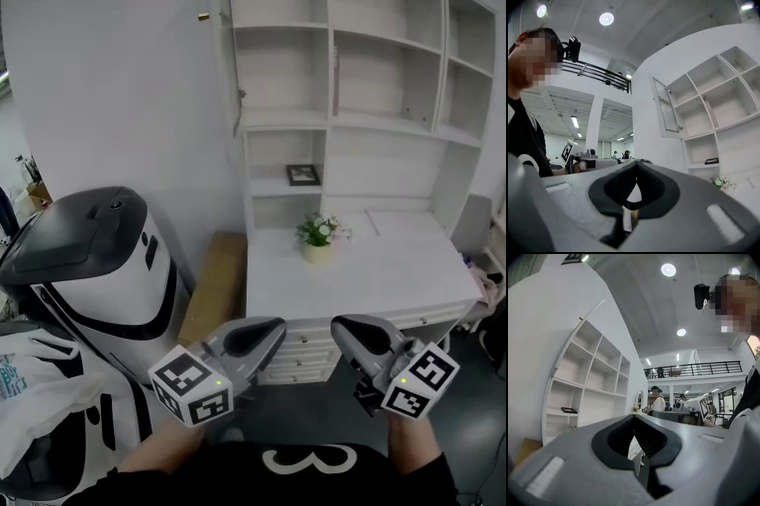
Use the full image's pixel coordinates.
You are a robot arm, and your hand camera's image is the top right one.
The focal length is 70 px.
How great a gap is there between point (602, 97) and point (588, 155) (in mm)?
1642

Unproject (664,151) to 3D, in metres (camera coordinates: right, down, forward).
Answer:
(0.424, 0.365, 0.966)

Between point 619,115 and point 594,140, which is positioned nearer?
point 594,140

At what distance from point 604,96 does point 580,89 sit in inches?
22.24

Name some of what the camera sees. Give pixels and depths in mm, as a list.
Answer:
- door [668,110]: 590 mm

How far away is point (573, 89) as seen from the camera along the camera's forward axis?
1.22 metres

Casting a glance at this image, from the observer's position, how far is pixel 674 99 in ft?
2.55

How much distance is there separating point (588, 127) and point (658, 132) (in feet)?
3.97

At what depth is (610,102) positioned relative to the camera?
5.724 ft

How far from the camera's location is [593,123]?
1.30m

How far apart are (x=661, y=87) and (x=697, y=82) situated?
516 millimetres

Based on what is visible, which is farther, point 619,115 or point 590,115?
point 619,115

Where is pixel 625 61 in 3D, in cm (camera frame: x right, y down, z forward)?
(-40.4, -305.6, 283.4)

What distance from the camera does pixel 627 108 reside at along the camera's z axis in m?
2.04

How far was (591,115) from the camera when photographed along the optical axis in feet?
4.33

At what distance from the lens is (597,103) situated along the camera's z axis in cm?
145.9

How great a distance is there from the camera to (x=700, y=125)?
0.63 meters
